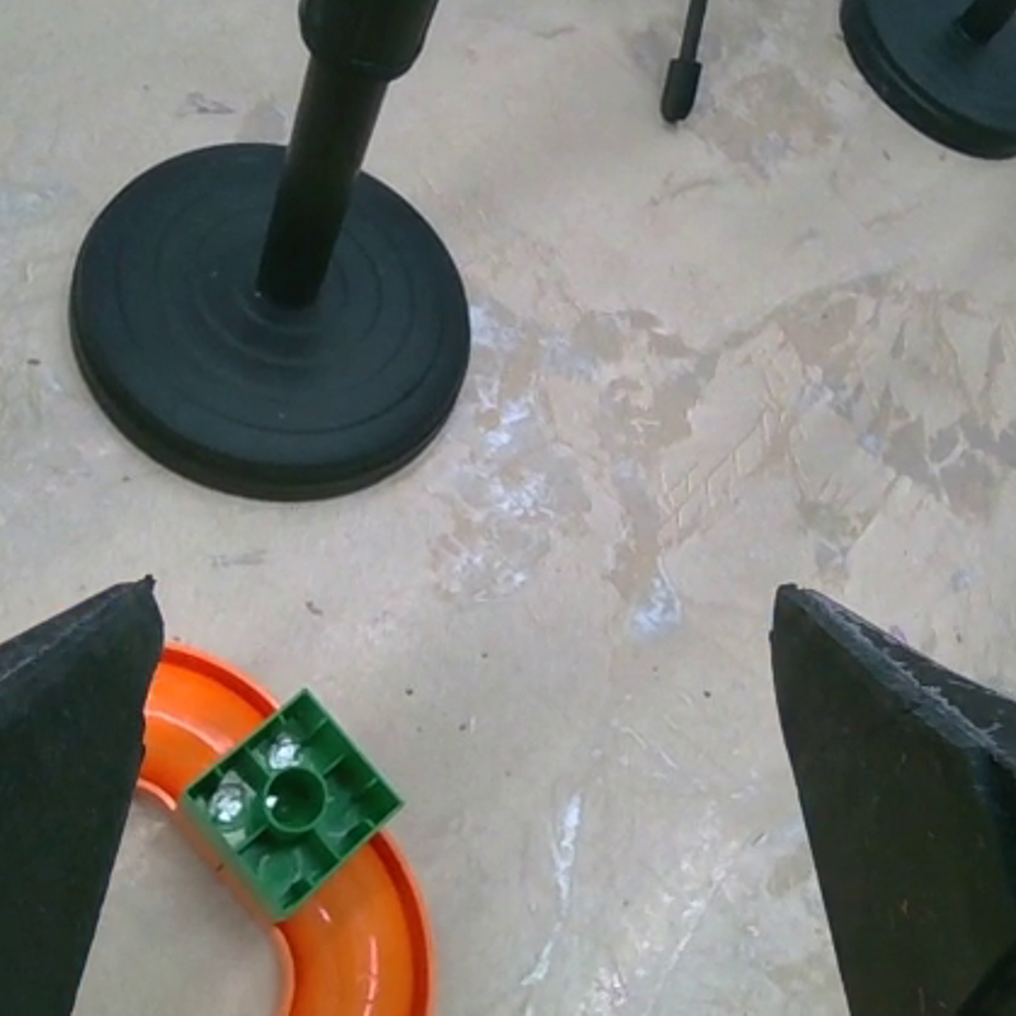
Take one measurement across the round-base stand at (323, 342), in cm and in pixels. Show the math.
Actual size ≈ 10.5 cm
Edge pixels: (79, 263), (460, 387)
Apparent size = √((460 − 79)² + (387 − 263)²) = 401 px
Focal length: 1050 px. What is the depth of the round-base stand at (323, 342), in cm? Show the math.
Distance from the camera = focal length × actual size / apparent size = 1050 × 10.5 / 401 = 27.5 cm
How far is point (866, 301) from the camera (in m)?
0.390
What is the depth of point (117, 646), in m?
0.131
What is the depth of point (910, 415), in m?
0.371
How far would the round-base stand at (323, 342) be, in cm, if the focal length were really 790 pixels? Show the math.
Distance from the camera = focal length × actual size / apparent size = 790 × 10.5 / 401 = 20.7 cm
